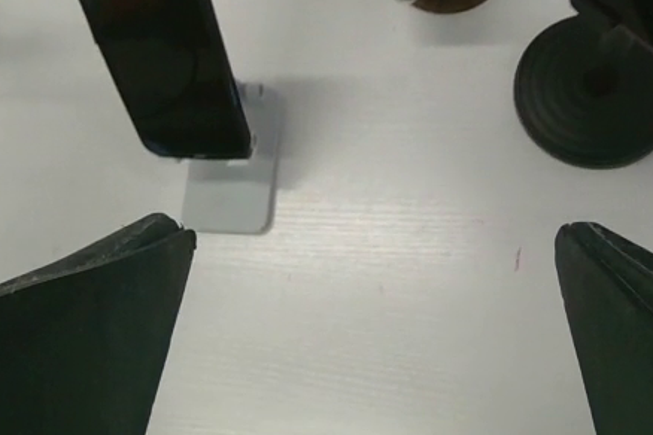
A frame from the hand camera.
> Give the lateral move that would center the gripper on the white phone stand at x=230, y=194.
The TCP must translate sideways to align with the white phone stand at x=230, y=194, by 109 mm to the left.
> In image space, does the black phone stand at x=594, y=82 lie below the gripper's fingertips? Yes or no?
No.
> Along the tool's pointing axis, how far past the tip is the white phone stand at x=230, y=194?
In the gripper's forward direction, the gap from the tips to the white phone stand at x=230, y=194 measures 192 mm.
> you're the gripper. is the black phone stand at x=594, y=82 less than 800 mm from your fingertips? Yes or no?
Yes
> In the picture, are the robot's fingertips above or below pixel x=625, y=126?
The robot's fingertips appear below pixel x=625, y=126 in the picture.
